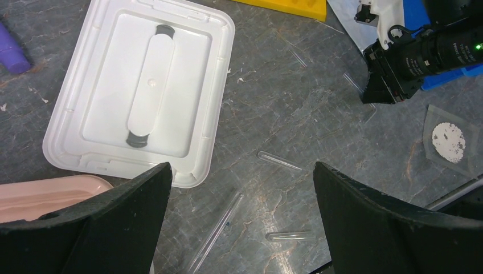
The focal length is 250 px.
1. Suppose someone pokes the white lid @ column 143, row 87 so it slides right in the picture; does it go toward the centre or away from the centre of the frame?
Toward the centre.
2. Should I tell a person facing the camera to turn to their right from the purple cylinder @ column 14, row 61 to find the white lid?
No.
